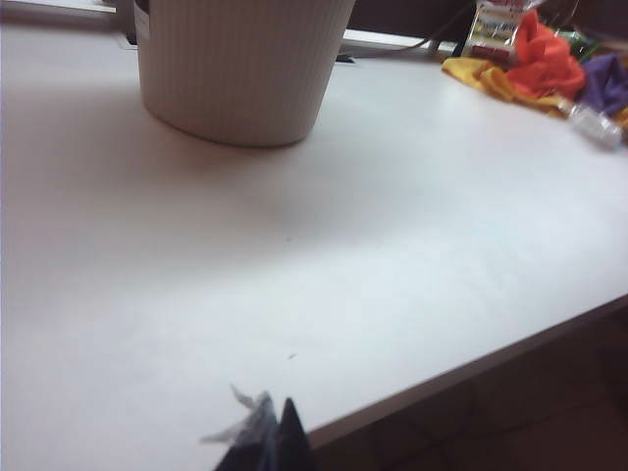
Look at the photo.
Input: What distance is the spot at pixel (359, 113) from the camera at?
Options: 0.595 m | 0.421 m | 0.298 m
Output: 0.595 m
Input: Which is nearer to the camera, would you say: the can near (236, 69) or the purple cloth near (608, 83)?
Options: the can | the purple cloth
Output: the can
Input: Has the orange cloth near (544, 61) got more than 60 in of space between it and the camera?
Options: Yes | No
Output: No
